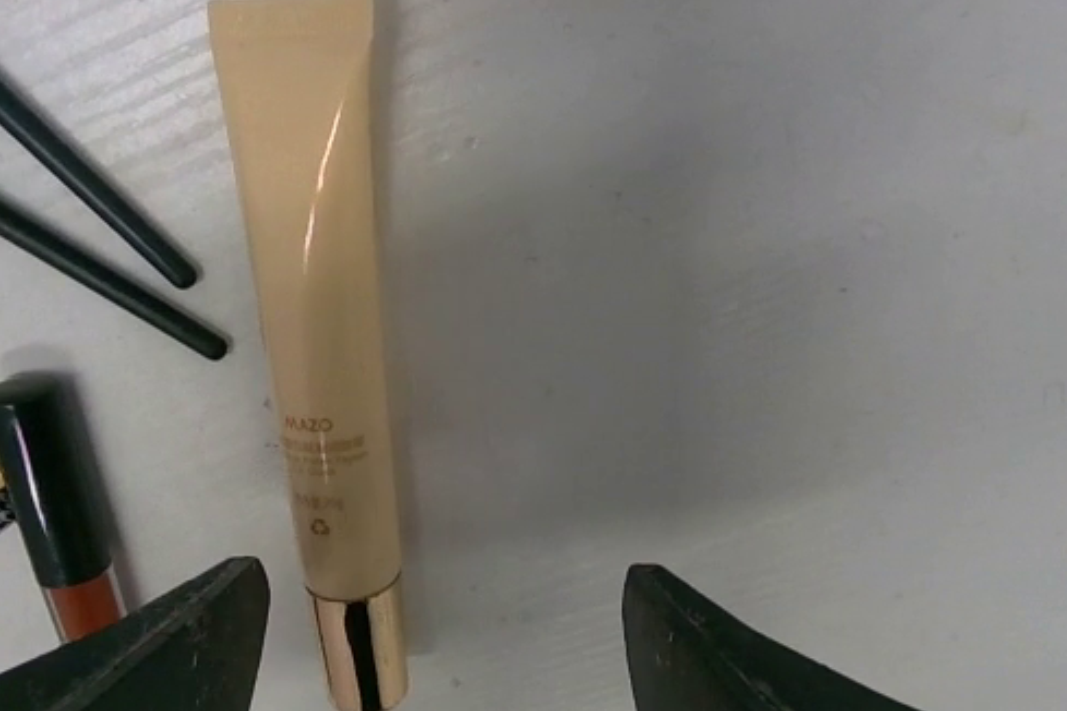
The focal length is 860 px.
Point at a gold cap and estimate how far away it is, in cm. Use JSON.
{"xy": [361, 631], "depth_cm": 15.7}
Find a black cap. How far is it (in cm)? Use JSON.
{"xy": [31, 411], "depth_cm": 14.5}
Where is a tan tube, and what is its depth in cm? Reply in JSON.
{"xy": [293, 57], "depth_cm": 11.9}
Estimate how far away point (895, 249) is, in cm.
13.9
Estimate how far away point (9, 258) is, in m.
0.141
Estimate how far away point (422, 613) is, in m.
0.176
